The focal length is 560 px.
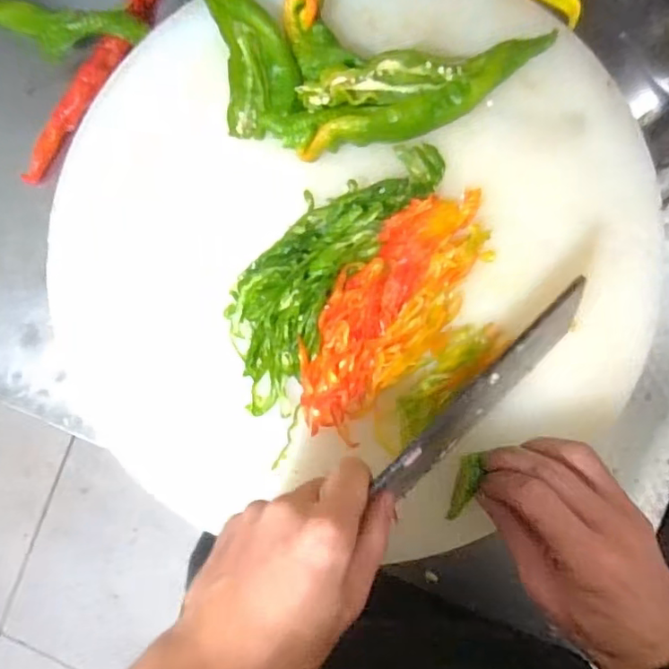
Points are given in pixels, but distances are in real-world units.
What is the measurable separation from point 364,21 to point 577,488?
0.332 meters

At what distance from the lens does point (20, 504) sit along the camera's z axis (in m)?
1.322

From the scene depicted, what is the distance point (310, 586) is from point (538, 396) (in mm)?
210

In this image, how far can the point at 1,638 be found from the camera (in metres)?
1.294

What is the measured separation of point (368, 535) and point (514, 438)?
0.471 feet

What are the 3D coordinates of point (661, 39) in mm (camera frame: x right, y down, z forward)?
(269, -243, 494)

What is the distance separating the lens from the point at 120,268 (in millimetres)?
449

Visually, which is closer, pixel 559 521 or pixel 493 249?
pixel 559 521

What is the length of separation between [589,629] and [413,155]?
30.1 centimetres

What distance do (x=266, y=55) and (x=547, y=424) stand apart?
31.1 centimetres

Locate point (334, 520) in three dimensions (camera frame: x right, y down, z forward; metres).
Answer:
(0.000, 0.086, 0.257)

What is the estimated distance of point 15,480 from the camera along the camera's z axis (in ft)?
4.310

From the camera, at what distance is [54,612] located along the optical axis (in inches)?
53.42

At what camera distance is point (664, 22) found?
48.9 centimetres

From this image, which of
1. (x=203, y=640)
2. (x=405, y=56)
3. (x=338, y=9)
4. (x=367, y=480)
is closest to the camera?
(x=203, y=640)

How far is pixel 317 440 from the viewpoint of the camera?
0.386 meters

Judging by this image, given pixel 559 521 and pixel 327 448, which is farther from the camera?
pixel 327 448

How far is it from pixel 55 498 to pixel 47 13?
116.2cm

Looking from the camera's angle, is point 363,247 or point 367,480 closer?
point 367,480

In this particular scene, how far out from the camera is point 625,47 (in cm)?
51.9

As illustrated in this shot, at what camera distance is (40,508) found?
1.327 metres

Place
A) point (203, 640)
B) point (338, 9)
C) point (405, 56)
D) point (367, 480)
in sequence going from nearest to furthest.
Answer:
point (203, 640) < point (367, 480) < point (405, 56) < point (338, 9)

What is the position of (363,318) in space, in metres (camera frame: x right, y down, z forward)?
(0.019, -0.010, 0.374)
